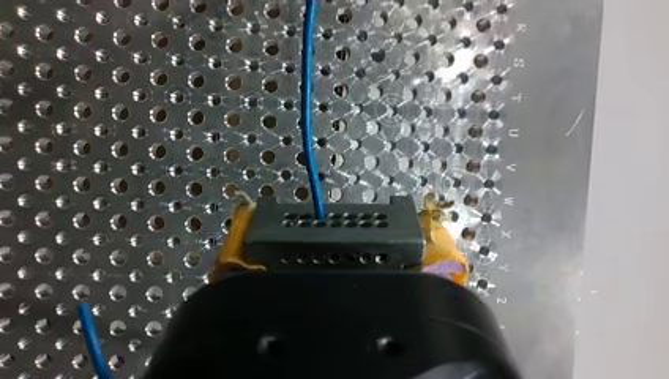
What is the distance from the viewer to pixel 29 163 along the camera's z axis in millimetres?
257

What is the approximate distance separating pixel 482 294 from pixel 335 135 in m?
0.129

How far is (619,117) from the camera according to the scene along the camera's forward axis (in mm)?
285

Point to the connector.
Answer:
(330, 251)

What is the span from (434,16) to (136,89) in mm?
170

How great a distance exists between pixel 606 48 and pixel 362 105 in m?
0.150

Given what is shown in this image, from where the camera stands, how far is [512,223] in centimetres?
28.1

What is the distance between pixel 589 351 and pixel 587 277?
4.8cm

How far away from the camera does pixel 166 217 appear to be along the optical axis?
0.866 feet

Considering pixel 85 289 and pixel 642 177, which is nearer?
pixel 85 289

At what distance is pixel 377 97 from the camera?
26.8 centimetres

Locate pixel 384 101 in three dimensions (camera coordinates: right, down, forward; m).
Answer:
(0.029, -0.053, 0.268)

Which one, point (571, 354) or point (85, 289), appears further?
point (571, 354)

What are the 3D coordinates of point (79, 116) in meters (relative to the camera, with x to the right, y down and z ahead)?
(-0.137, -0.043, 0.257)

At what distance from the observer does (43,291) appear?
26.3 cm

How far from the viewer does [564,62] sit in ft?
0.907

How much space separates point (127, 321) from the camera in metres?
0.267
